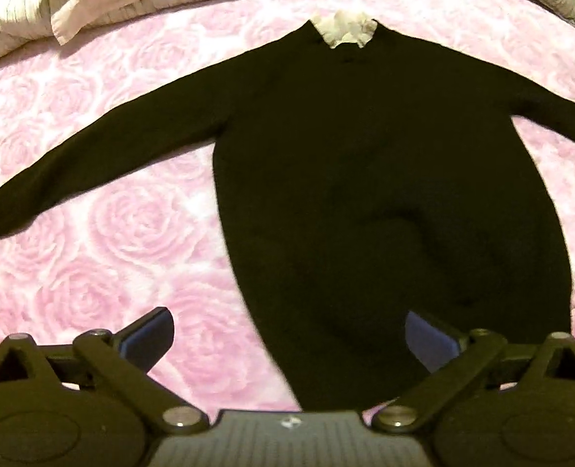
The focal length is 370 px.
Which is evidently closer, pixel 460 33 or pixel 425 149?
pixel 425 149

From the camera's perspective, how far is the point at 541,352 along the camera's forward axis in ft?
0.247

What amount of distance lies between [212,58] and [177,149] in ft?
0.641

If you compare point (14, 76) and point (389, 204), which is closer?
point (389, 204)

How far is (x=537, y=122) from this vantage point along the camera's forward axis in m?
0.481

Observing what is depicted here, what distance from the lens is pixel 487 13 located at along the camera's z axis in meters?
0.621

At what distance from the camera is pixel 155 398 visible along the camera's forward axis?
0.222ft

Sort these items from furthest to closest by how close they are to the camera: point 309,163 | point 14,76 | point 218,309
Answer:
point 14,76 → point 309,163 → point 218,309

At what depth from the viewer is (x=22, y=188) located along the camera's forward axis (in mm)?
403

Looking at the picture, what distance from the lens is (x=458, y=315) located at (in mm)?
354

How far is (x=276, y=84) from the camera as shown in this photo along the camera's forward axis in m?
0.494

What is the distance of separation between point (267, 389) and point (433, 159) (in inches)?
13.25

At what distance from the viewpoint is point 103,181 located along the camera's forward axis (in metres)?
0.424

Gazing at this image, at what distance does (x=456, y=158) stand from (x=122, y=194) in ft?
1.411

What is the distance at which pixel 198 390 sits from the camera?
12.80 inches

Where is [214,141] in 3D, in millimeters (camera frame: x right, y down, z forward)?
(-95, -118, 457)

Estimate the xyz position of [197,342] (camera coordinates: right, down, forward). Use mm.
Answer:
(-89, 108, 344)

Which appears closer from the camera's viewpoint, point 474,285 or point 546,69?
point 474,285

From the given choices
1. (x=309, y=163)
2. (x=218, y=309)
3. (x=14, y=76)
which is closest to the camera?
(x=218, y=309)

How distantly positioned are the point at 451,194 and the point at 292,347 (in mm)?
262

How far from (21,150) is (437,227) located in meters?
0.606

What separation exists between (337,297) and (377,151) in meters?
0.196

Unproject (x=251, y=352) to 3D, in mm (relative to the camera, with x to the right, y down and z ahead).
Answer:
(-35, 116, 343)
